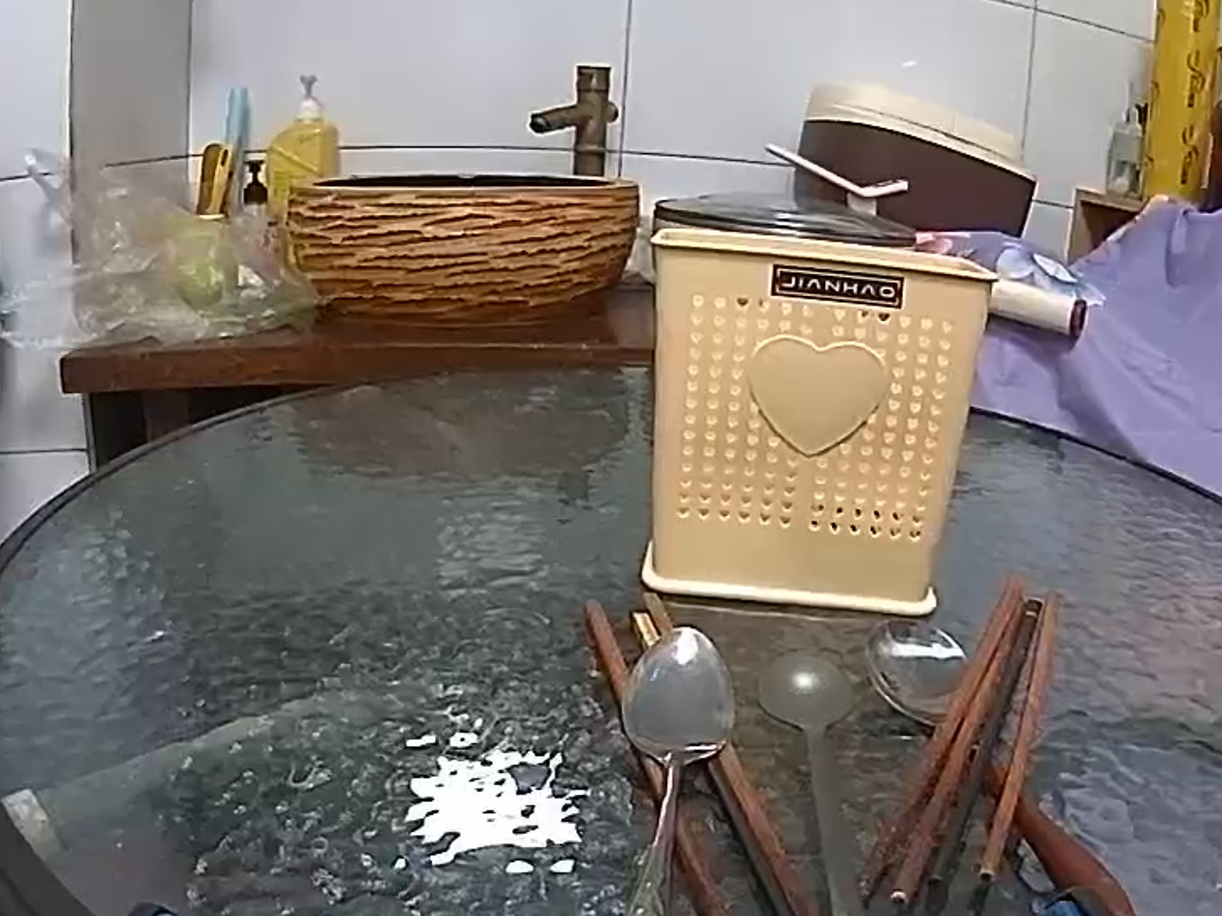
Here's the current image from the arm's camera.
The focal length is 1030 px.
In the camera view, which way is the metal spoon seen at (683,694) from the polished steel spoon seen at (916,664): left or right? left
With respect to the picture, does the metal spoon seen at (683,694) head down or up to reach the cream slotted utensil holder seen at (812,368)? up
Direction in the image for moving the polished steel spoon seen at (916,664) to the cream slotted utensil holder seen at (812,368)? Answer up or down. up
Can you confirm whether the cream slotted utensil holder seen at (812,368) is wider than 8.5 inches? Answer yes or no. no
